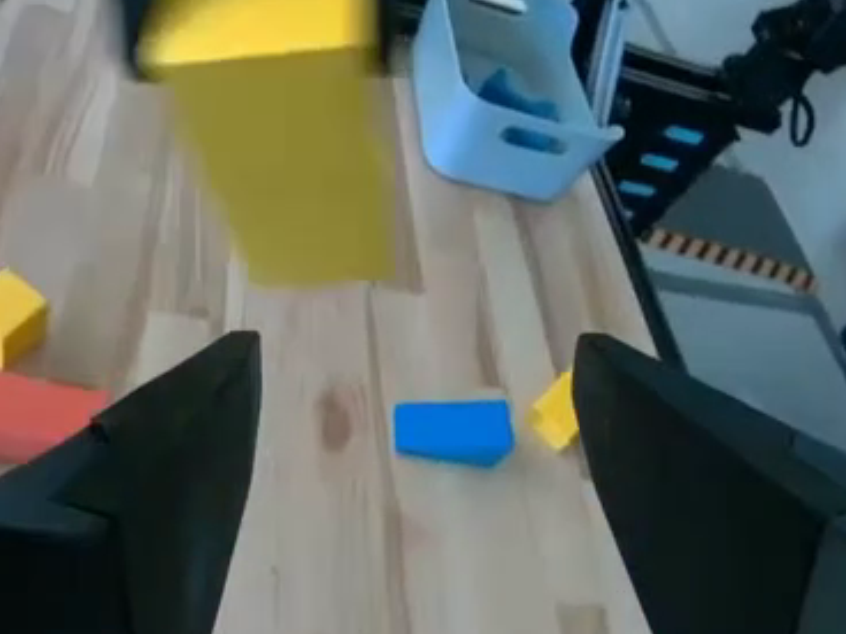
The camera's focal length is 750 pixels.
Query: need to line the fingers up with the yellow bar located at (290, 120), which way, left or right?
Result: left
Query: How far must you still advance to be level with the yellow bar located at (290, 120)?
Result: 16 millimetres
Query: How far up or down in the gripper frame must the TCP shift to be aligned with the yellow bar located at (290, 120)?
Result: up: 34 millimetres
